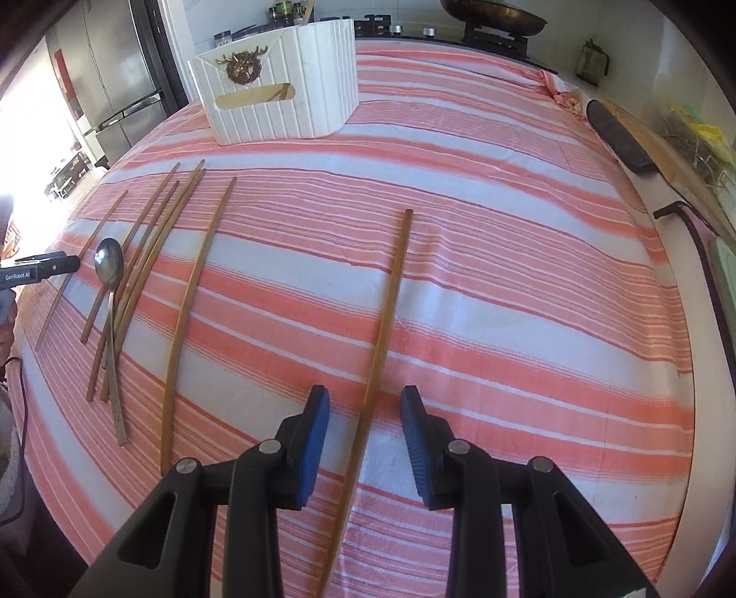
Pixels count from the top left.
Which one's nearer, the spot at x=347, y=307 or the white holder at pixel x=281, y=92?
The spot at x=347, y=307.
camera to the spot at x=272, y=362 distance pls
13.4 cm.
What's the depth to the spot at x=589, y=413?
10.9 cm.
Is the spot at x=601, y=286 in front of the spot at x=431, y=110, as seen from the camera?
Yes.
